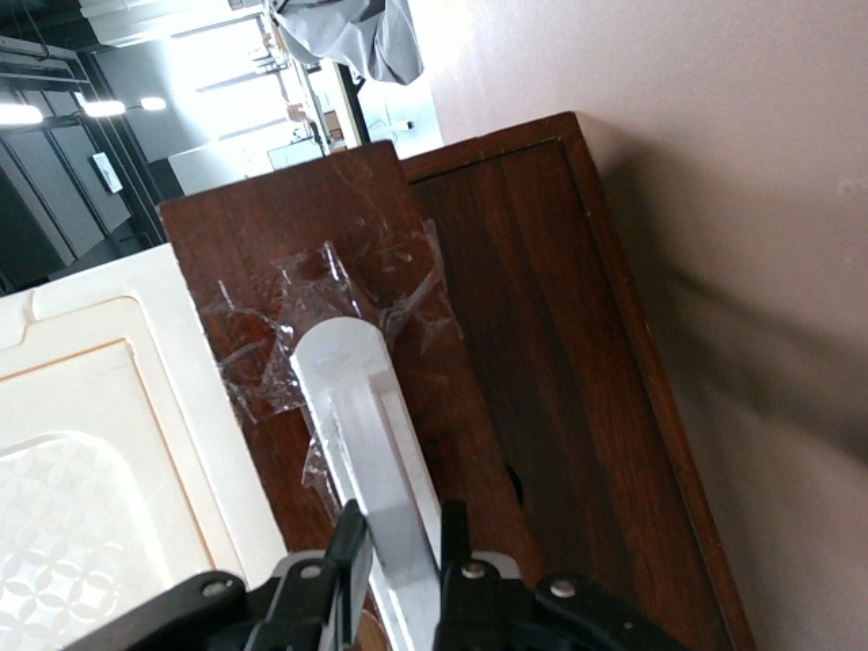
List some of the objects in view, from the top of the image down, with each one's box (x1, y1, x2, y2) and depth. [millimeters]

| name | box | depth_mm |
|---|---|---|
| gray fabric | [275, 0, 423, 84] | 966 |
| dark brown wooden cabinet | [161, 114, 754, 650] | 282 |
| clear plastic tape | [203, 221, 461, 515] | 175 |
| white plastic panel | [0, 247, 285, 650] | 251 |

